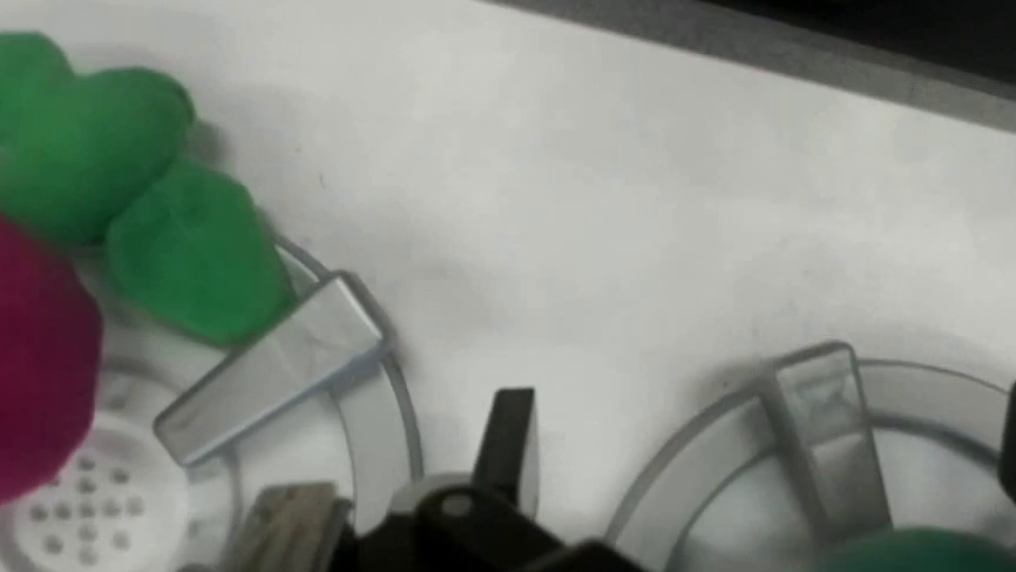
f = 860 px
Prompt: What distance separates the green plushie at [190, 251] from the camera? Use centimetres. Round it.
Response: 17

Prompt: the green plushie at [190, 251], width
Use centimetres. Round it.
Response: 3

